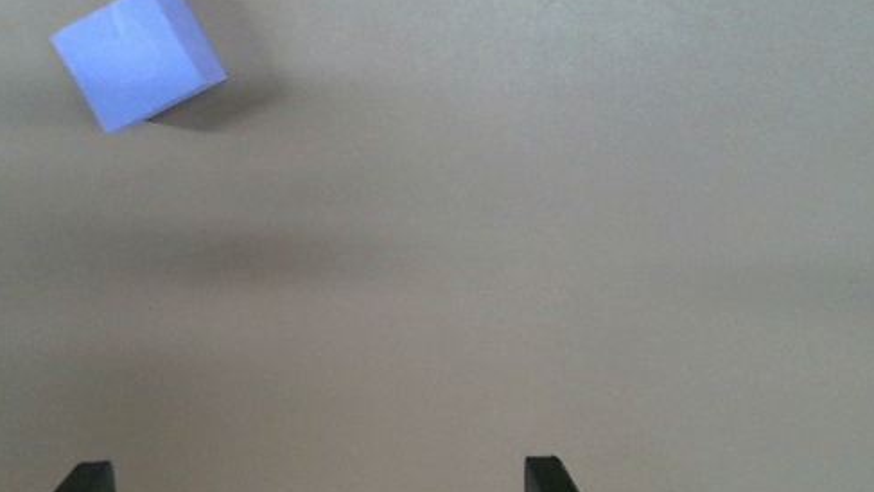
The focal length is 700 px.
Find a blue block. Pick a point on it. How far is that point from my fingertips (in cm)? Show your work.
Where the fingertips would meet: pixel (323, 467), depth ≈ 16.4 cm
Blue block: pixel (139, 54), depth ≈ 36.9 cm
Ahead = object depth - fingertip depth = 36.9 - 16.4 = 20.5 cm
Right of the fingertips ≈ -11.1 cm
Down from the fingertips ≈ -14.5 cm
Straight-line distance = √(ahead² + right² + down²) = √(20.5² + (-11.1)² + (-14.5)²) = 27.5 cm
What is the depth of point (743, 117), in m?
0.426
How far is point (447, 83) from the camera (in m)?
0.427
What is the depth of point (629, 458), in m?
0.490
